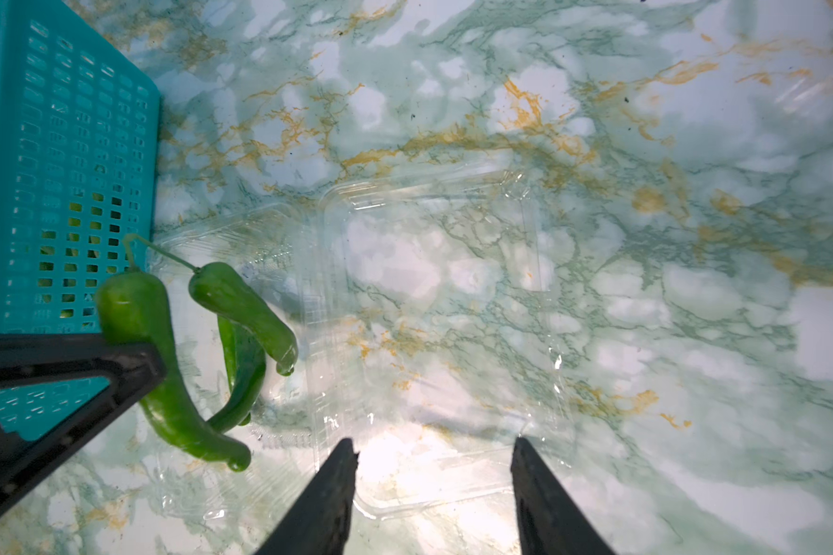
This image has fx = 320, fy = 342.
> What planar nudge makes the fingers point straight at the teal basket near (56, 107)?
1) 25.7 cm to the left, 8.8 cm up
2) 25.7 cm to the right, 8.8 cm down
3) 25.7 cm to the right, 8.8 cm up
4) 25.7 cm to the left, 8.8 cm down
1
